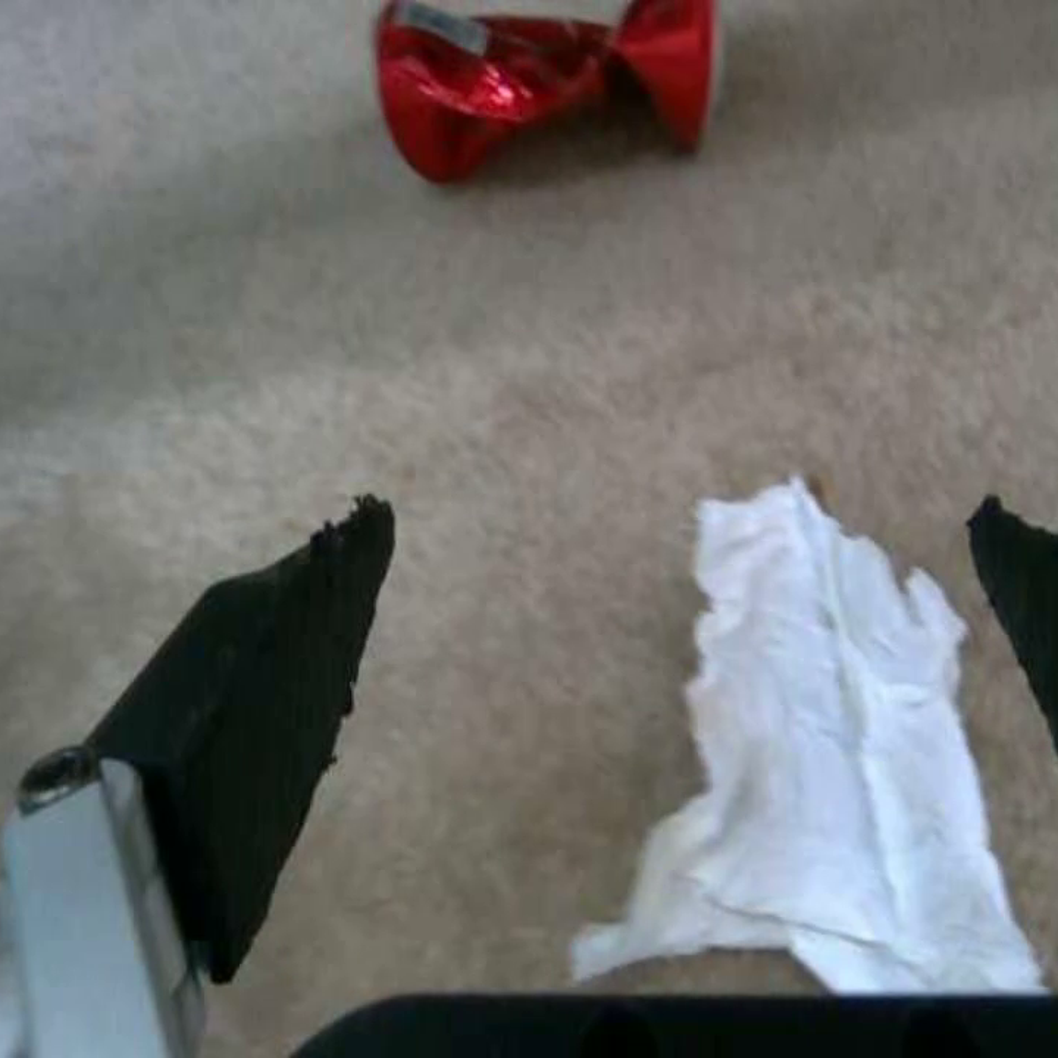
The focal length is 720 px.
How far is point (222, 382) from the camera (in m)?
0.266
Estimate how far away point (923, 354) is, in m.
0.248
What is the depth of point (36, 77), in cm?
37.6
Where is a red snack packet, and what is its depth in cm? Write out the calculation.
Pixel: (463, 83)
Edge pixels: (379, 91), (713, 91)
Apparent size = 713 - 379 = 334 px
Actual size ≈ 12.6 cm
Distance = focal length · actual size / apparent size = 720 · 12.6 / 334 = 27.2 cm
